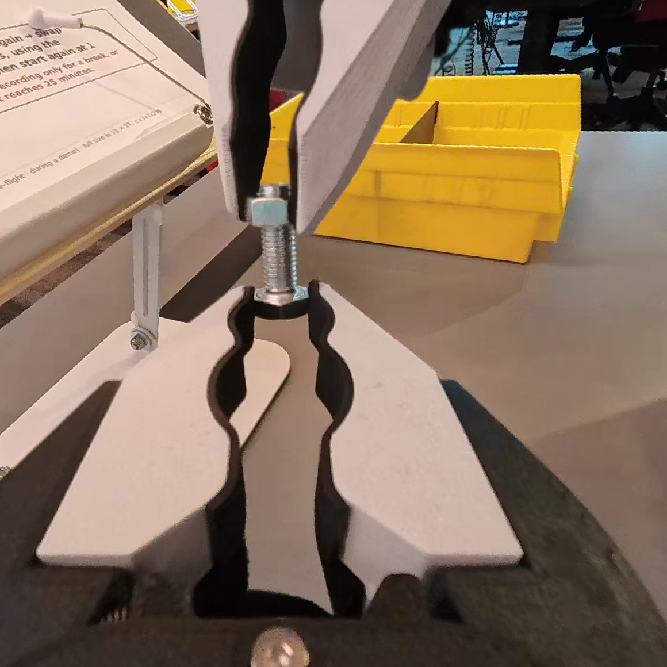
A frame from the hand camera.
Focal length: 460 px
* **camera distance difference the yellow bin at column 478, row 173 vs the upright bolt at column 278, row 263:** 25 cm
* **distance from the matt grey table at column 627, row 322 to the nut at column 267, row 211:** 33 cm
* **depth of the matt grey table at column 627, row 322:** 36 cm
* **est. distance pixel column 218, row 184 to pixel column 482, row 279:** 40 cm
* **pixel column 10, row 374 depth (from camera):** 35 cm
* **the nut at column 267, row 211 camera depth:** 12 cm
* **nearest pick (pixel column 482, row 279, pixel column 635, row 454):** pixel column 635, row 454
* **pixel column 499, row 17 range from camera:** 426 cm
